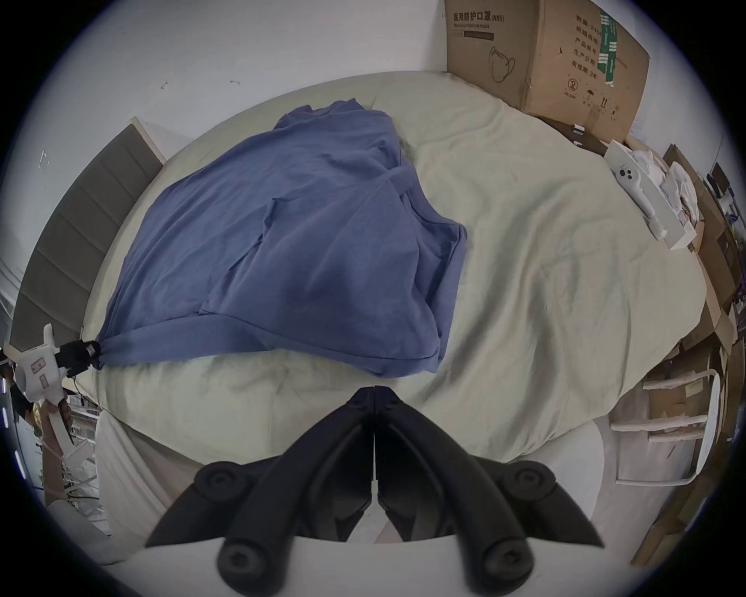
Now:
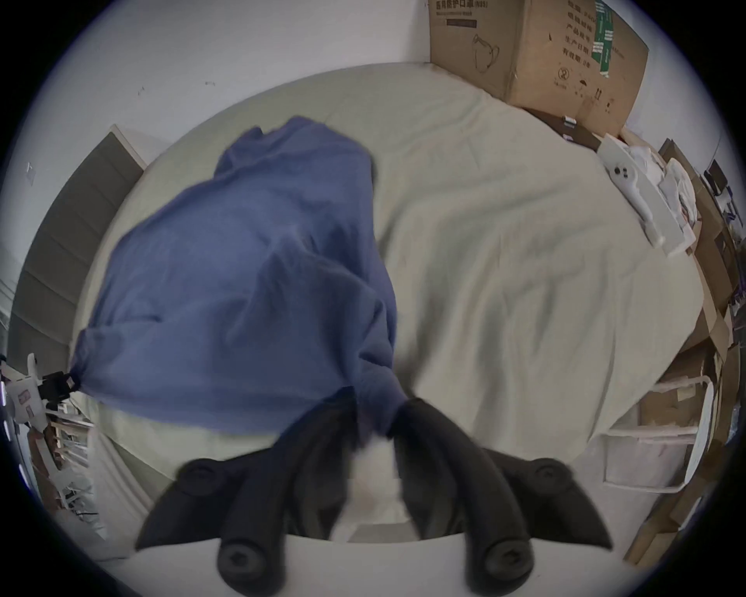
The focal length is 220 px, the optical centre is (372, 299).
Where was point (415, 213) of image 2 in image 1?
[462, 200]
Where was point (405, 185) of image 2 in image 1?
[450, 177]
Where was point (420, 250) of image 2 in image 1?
[471, 228]
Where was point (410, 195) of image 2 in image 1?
[455, 186]
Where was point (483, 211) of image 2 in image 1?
[516, 201]
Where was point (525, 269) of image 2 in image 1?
[554, 246]
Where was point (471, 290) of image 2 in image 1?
[516, 259]
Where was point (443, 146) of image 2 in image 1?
[475, 148]
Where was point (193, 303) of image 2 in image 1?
[249, 272]
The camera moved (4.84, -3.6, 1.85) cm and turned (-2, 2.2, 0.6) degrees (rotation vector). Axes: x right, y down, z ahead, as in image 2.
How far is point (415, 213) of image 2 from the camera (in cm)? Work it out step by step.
In image 1: (462, 200)
Lens distortion: too large to triangulate
Estimated depth ≈ 19.1 cm
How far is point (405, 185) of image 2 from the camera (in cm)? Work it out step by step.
In image 1: (450, 177)
Lens distortion: too large to triangulate
Estimated depth ≈ 20.8 cm
